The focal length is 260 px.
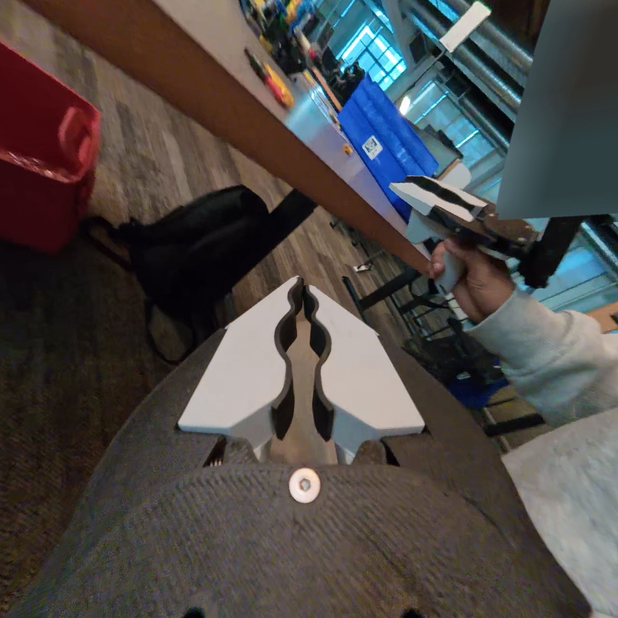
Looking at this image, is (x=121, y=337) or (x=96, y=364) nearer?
(x=96, y=364)

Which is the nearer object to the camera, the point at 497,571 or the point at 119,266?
the point at 497,571

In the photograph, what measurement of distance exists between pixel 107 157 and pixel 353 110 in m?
0.943

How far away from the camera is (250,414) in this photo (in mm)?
67

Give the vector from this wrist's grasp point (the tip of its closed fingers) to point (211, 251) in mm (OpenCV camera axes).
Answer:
(-292, -158, 625)

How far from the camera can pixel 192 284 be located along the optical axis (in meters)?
0.821

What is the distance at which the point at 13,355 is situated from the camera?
53.1 cm

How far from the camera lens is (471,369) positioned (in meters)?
1.889

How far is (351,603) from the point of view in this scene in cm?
3.8

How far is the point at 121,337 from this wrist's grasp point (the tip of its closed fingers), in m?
0.750

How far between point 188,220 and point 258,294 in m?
0.494

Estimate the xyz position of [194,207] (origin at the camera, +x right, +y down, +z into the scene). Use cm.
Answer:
(-36.1, -31.8, 81.5)

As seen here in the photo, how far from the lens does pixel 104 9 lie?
10.1cm

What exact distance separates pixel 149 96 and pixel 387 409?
195.0 centimetres

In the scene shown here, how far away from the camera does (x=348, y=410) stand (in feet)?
0.224

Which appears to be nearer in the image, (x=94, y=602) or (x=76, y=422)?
(x=94, y=602)

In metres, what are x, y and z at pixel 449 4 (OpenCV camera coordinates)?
(2.215, -4.793, 4.079)

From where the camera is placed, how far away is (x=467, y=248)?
11.81 inches

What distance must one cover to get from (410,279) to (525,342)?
162.3 cm

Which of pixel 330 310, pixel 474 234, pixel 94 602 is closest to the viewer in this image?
pixel 94 602

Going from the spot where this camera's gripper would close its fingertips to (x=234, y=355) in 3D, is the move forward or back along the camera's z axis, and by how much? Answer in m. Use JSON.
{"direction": "back", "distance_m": 0.067}

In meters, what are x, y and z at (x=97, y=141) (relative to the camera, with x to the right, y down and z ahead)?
(-0.522, -0.412, 0.638)

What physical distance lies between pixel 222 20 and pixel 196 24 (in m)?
0.092

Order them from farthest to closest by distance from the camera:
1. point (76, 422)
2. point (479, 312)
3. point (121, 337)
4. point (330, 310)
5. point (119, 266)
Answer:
point (119, 266) > point (121, 337) > point (76, 422) > point (479, 312) > point (330, 310)

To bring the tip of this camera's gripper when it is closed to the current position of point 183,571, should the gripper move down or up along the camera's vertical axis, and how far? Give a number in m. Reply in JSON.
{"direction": "down", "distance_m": 0.055}

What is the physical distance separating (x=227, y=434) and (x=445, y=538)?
48mm

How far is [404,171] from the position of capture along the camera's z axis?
0.517m
